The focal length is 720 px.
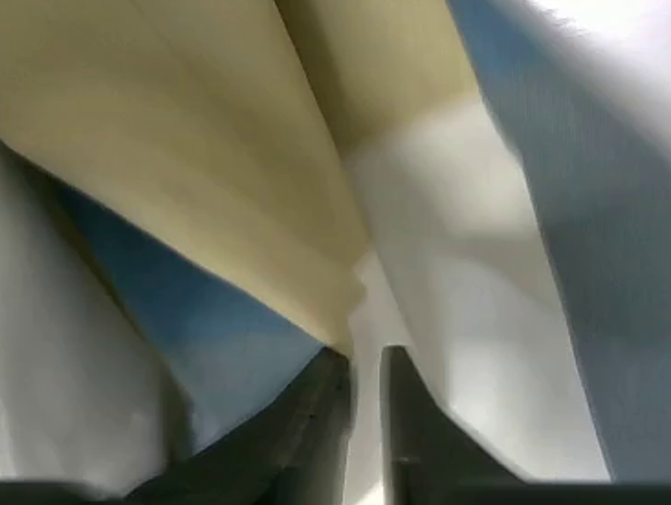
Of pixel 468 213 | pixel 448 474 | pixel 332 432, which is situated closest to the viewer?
pixel 448 474

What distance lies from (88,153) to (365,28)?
2.57 inches

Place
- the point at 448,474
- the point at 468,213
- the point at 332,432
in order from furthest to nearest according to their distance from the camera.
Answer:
the point at 468,213
the point at 332,432
the point at 448,474

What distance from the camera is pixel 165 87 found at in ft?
0.520

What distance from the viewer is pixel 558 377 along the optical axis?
0.184 m

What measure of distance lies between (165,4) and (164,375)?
0.101 m

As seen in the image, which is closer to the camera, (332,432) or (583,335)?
(332,432)

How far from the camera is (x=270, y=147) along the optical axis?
165 millimetres

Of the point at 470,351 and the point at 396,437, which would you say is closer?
the point at 396,437

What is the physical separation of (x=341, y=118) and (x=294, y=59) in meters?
0.018

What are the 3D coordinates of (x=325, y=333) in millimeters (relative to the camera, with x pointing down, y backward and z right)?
(20, -173, -2)

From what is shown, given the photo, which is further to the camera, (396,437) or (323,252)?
(323,252)

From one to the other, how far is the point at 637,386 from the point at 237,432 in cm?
11.9

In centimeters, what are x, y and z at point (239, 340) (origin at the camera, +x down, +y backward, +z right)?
(2.4, -19.7, -2.6)

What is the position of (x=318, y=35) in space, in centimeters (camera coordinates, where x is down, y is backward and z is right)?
(-4.9, -16.6, -0.4)

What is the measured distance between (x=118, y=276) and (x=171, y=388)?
3.6cm

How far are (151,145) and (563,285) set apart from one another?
101 mm

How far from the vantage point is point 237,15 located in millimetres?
157

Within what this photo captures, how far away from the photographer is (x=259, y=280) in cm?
16.1

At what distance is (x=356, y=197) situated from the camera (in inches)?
7.15

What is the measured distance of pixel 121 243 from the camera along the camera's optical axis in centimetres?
19.0

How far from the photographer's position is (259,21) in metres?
0.159

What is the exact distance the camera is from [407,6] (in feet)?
0.521
